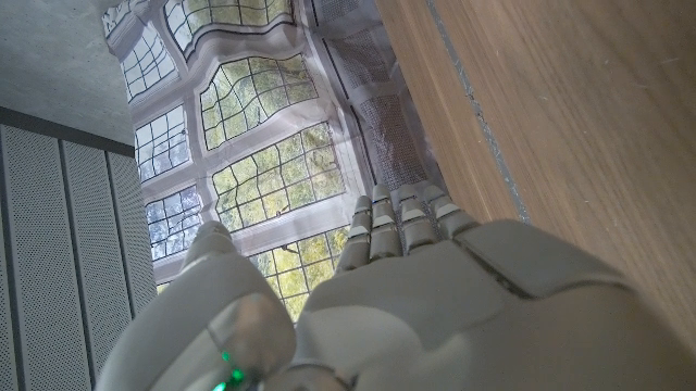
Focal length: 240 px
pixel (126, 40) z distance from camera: 31.3in
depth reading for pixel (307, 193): 21.8in
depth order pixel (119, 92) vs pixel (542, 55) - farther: pixel (119, 92)
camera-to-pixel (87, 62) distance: 38.7in
